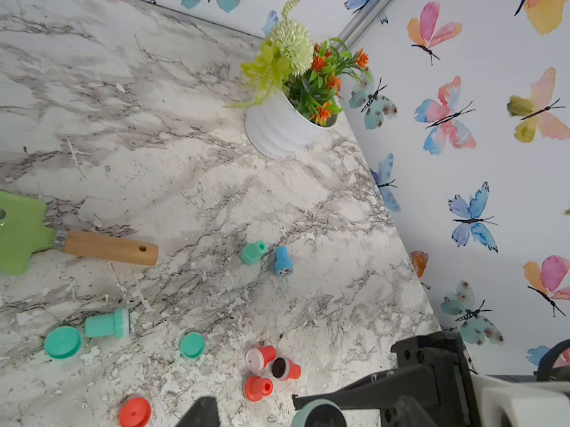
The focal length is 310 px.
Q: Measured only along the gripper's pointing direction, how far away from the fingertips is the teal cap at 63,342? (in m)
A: 0.140
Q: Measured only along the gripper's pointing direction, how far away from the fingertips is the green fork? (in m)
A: 0.184
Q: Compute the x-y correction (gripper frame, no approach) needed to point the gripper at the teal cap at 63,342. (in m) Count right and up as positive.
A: -0.212, -0.114
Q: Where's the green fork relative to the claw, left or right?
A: left
